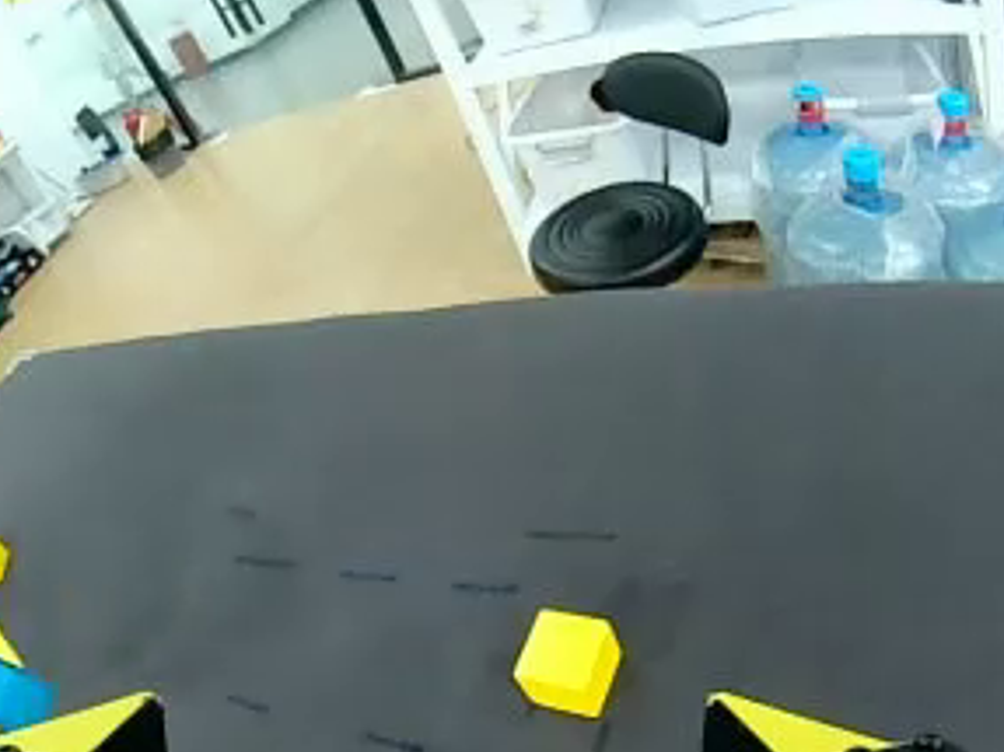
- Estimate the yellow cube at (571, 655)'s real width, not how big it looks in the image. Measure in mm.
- approx. 36 mm
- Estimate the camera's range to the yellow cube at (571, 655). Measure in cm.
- approx. 27.4 cm
